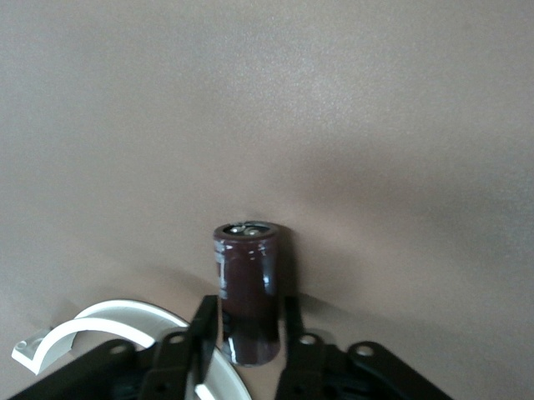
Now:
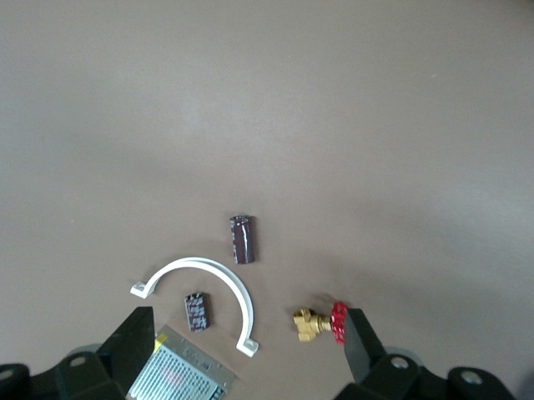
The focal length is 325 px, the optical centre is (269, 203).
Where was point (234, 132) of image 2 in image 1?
out of view
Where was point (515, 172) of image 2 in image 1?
out of view
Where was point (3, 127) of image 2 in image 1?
out of view
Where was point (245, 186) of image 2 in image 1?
[264, 138]
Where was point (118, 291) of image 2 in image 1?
[15, 334]
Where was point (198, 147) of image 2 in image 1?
[143, 24]
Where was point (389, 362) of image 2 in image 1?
on the gripper
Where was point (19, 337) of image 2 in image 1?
out of view
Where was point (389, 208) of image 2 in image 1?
out of view
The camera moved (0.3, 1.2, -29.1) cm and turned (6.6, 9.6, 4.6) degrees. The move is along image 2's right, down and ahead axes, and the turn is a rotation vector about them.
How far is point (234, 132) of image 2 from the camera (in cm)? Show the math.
Same point in image 1: out of view, so can't triangulate
Estimated depth ≈ 43.5 cm
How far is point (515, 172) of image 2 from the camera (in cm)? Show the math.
Same point in image 1: out of view, so can't triangulate
Estimated depth ≈ 38.2 cm
